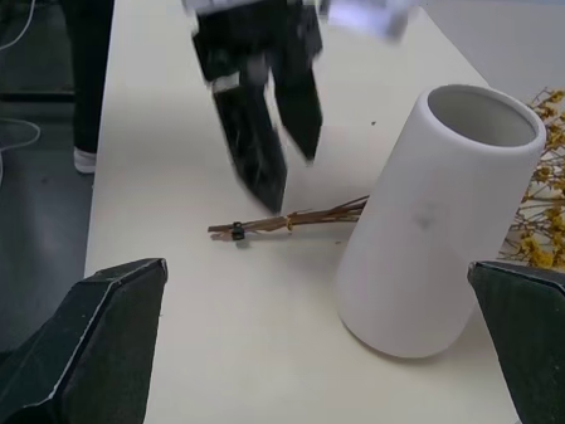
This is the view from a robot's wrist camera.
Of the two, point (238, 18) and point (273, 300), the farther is point (273, 300).
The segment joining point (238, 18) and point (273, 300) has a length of 16.3 cm.
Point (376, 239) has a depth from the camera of 25.5 cm.
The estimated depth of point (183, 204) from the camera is 35.5 cm.
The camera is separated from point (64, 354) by 6.1 cm.
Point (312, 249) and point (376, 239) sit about 9.0 cm from each other.
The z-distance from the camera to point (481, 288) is 10.0 cm.
